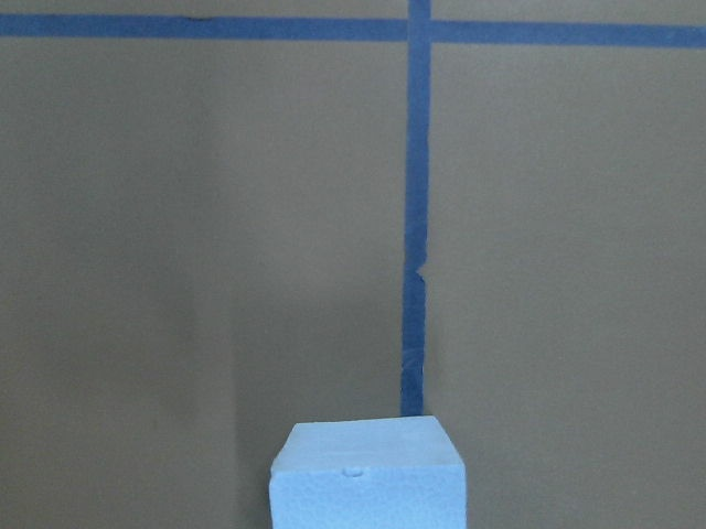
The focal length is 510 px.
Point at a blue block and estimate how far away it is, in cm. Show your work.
Position in the image: (381, 473)
Opposite edges: (271, 472), (464, 472)
Size in the image = 464 − 271 = 193 px
Physical size ≈ 5.4 cm
Depth = focal length × physical size / size in the image = 510 × 5.4 / 193 = 14.3 cm
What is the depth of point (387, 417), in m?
0.215
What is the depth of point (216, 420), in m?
0.216
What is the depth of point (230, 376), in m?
0.217
